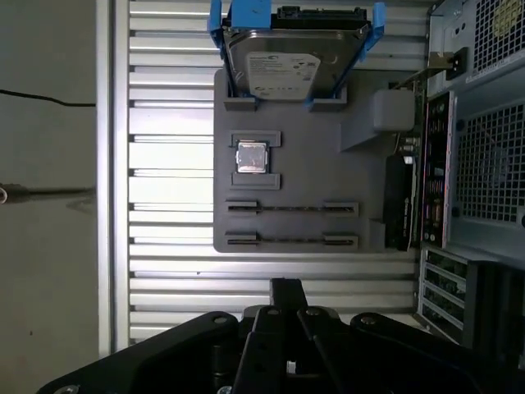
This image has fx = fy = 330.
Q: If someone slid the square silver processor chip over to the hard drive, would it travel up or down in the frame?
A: Up
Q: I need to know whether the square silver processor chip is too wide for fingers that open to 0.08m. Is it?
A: No
